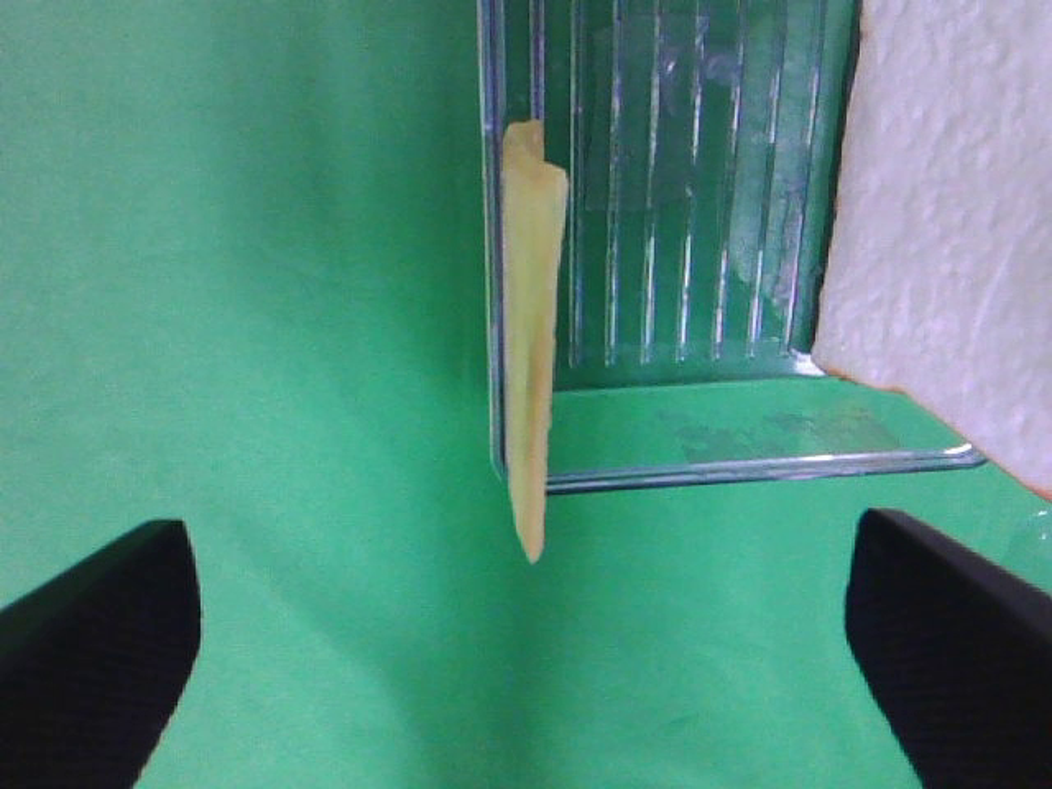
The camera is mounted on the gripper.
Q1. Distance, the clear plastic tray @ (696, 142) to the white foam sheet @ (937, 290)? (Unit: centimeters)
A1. 7.5 cm.

